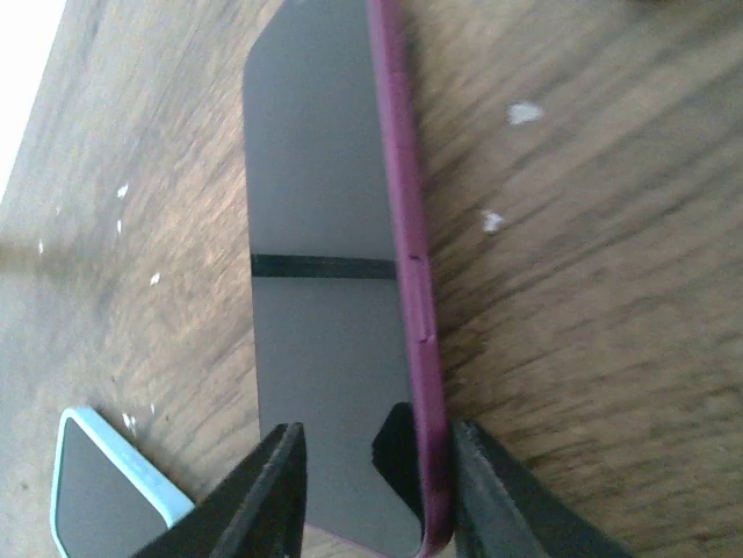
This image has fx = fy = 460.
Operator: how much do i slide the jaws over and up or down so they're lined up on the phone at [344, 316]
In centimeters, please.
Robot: Left: 0.9 cm / up: 1.7 cm
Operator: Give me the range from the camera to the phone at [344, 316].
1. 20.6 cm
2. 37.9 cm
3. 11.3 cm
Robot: 3
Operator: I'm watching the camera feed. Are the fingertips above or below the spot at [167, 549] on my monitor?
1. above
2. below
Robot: 1
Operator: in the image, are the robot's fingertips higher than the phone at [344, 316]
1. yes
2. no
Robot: 2
